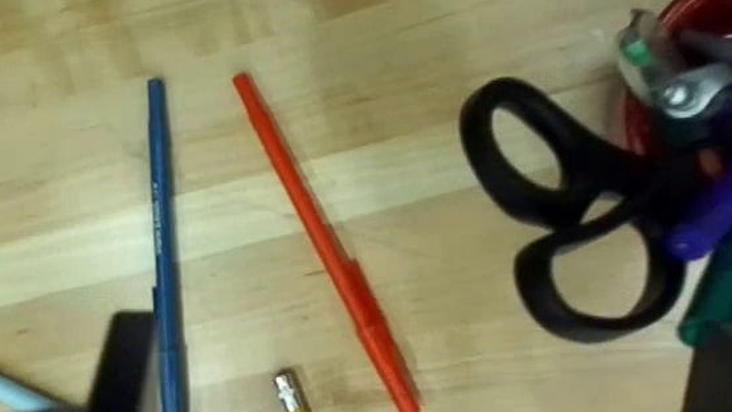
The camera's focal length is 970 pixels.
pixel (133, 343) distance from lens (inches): 5
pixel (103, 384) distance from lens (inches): 5
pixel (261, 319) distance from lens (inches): 16
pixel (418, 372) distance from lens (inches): 15
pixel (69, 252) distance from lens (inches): 16
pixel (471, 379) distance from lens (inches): 15
